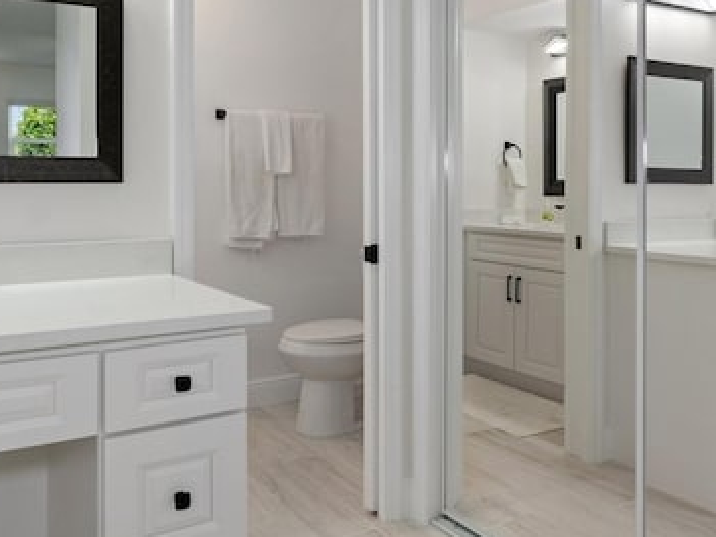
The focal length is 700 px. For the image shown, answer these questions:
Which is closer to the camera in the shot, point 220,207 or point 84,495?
point 84,495

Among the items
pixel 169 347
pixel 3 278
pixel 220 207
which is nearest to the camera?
pixel 169 347

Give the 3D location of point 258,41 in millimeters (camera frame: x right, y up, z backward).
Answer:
(-505, 1150, -3453)

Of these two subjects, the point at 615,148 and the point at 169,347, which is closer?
the point at 169,347

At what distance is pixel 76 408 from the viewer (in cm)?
124

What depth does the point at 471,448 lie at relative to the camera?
95.2 inches

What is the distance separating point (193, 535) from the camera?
1397mm

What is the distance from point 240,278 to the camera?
350cm

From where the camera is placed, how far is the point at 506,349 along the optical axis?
2316mm

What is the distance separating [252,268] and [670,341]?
7.12 ft

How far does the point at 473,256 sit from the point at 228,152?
1.53 metres

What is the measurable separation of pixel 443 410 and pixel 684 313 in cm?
92

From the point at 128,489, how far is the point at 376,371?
1.23 metres

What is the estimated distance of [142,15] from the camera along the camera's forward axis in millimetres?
1826

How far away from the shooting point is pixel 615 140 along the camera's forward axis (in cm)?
186

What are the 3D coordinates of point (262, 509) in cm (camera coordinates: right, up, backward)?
(-34, -85, -251)

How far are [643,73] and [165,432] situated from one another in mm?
1395

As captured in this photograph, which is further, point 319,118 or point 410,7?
point 319,118

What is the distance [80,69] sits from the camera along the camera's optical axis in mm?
1742

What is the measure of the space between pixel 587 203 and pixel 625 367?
0.44m

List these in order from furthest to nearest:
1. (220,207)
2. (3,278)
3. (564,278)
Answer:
(220,207), (564,278), (3,278)

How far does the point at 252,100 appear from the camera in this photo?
3.45m

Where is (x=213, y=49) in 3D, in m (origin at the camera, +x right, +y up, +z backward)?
(-0.71, 1.07, -3.32)
